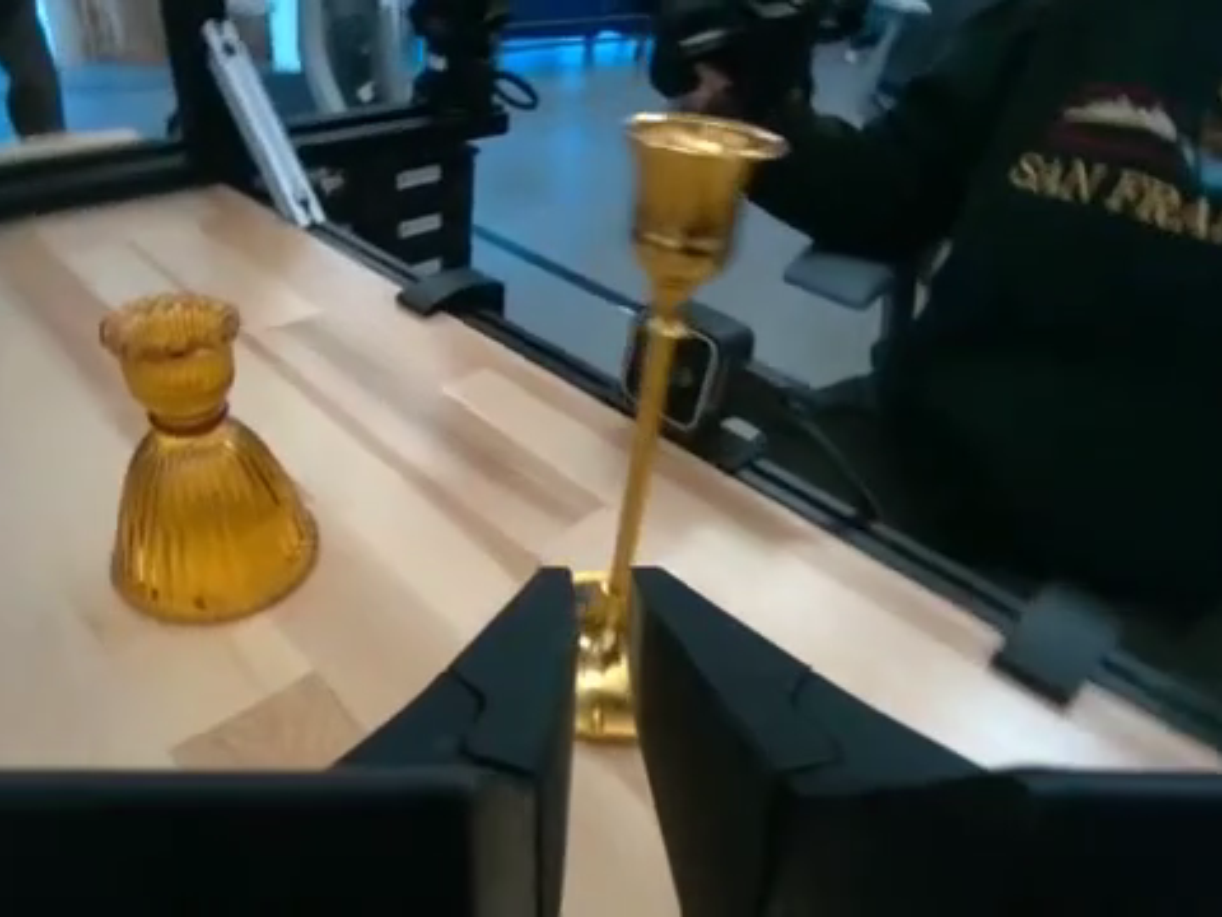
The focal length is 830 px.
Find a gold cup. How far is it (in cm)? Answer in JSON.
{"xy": [215, 526], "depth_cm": 28.3}
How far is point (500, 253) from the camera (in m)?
2.961
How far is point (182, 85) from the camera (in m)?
0.630
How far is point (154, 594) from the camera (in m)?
0.285
